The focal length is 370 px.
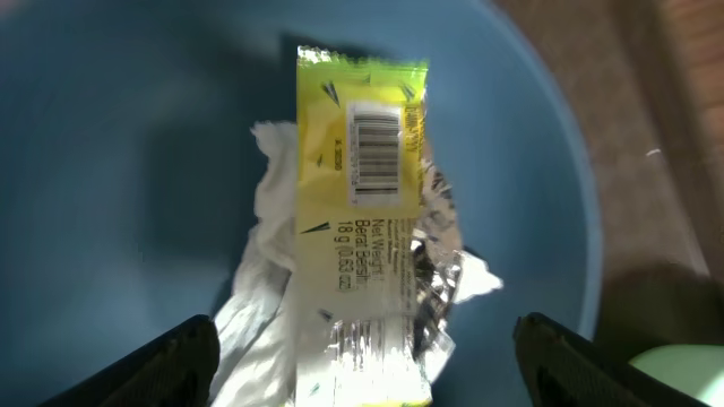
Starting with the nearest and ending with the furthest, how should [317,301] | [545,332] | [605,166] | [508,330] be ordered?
[545,332] < [317,301] < [508,330] < [605,166]

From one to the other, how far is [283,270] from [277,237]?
0.013 m

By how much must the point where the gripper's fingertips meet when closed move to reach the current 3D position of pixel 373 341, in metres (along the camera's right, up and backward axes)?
(0.004, -0.011, -0.024)

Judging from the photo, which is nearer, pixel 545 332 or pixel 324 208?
pixel 545 332

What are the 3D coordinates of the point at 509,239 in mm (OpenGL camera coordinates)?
(58, -14, -147)

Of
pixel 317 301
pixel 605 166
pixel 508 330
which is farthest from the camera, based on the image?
pixel 605 166

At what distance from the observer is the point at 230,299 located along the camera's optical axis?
0.139m

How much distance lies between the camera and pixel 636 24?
0.197 m

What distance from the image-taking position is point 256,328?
0.445 ft

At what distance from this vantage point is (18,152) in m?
0.114

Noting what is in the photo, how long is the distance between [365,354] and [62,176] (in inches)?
4.74

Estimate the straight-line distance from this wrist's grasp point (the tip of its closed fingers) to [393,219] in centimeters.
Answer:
3.8

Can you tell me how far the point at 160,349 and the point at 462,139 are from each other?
0.422 feet

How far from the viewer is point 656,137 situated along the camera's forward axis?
193 millimetres

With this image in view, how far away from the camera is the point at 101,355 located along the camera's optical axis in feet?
0.426

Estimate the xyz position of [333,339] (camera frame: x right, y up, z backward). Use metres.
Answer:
(-0.010, -0.043, -0.116)

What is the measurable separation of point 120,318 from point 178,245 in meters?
0.033

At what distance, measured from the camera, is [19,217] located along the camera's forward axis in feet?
0.387

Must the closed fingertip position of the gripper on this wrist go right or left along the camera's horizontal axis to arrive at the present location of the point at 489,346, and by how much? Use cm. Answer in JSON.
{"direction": "right", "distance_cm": 4.9}

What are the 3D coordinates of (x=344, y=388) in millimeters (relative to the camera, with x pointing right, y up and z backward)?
(-7, -60, -120)

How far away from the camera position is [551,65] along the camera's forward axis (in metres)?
0.186

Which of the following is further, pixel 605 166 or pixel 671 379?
pixel 605 166

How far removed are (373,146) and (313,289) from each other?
0.159 ft

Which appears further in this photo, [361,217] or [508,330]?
[508,330]

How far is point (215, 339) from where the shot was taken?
96mm

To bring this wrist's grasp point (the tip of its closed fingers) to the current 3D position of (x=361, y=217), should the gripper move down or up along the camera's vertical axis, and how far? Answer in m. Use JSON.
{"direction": "up", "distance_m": 0.030}
